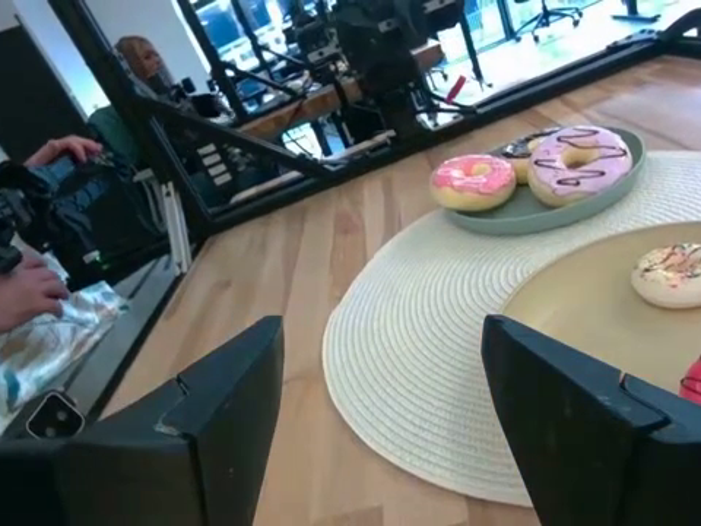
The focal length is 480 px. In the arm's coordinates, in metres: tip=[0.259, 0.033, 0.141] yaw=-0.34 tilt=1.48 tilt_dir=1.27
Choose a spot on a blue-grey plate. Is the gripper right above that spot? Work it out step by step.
Blue-grey plate: at (529, 219)
Spot straight below the gripper: below the image
Error right in the image: about 0.093 m
Error up in the image: about 0.282 m
Image right, in the arm's axes = (cos(yaw), sin(yaw)) = (cos(-0.34), sin(-0.34)) = (0.943, -0.333)
Image up, in the arm's axes = (-sin(yaw), cos(yaw)) = (0.333, 0.943)
Move = error right * image right + error up * image up = 0.093 * (0.943, -0.333) + 0.282 * (0.333, 0.943) = (0.182, 0.235) m
New position = tip + move = (0.259, 0.033) + (0.182, 0.235) = (0.441, 0.268) m
Distance to move = sqrt(0.182^2 + 0.235^2) = 0.297 m
Lined up (within 0.02 m)? 0.297 >= 0.02, so no
